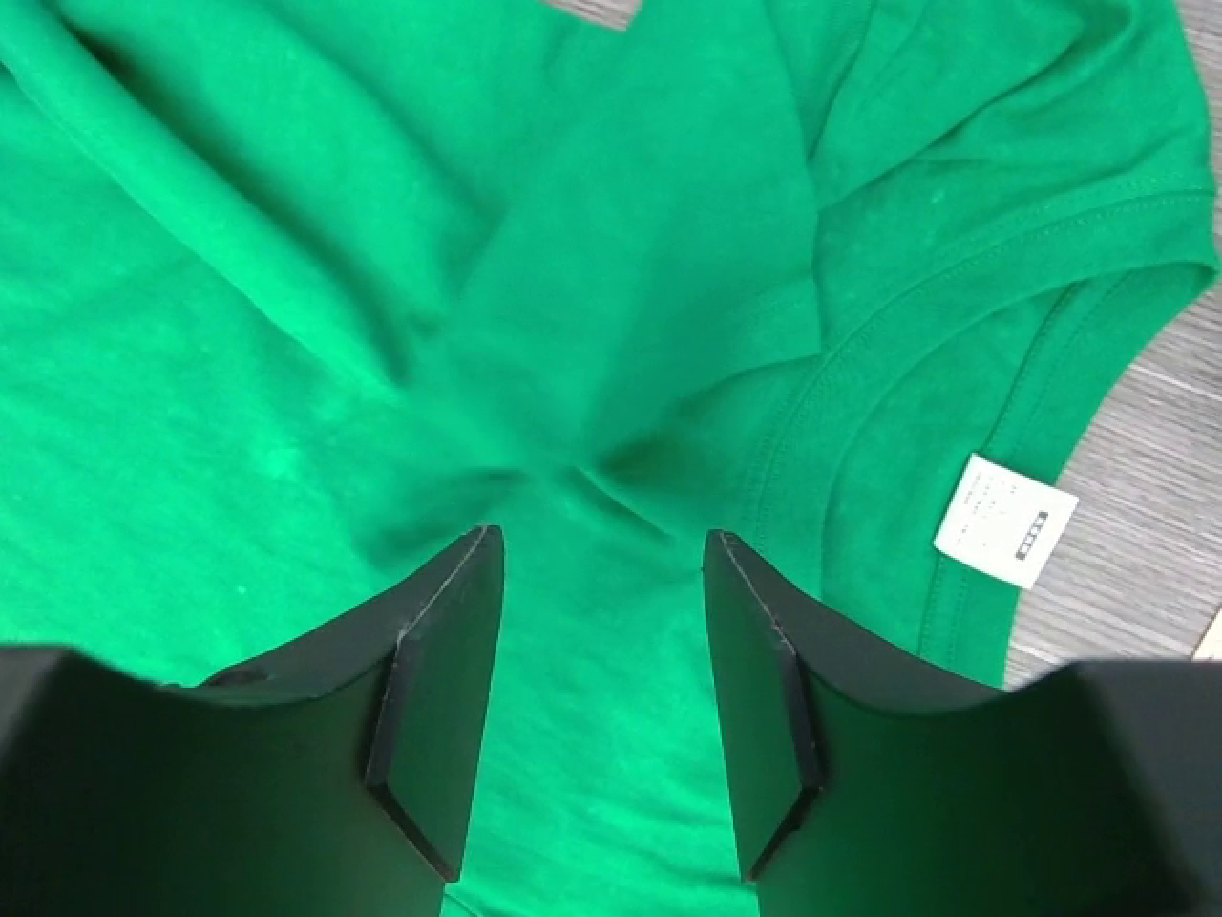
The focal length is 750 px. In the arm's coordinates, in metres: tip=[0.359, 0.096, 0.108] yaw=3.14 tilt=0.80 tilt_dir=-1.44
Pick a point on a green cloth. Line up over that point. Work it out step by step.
Green cloth: at (371, 277)
Where the gripper would land: (641, 491)
Error right in the image ~ -0.084 m
Error up in the image ~ 0.066 m
Image right, in the arm's axes = (cos(yaw), sin(yaw)) = (cos(3.14), sin(3.14)) = (-1.000, 0.002)
Image up, in the arm's axes = (-sin(yaw), cos(yaw)) = (-0.002, -1.000)
Move = error right * image right + error up * image up = -0.084 * (-1.000, 0.002) + 0.066 * (-0.002, -1.000) = (0.084, -0.066) m
New position = tip + move = (0.359, 0.096) + (0.084, -0.066) = (0.443, 0.030) m
Distance to move = sqrt(0.084**2 + (-0.066)**2) = 0.107 m
Lined up already (within 0.02 m)? 0.107 >= 0.02, so no
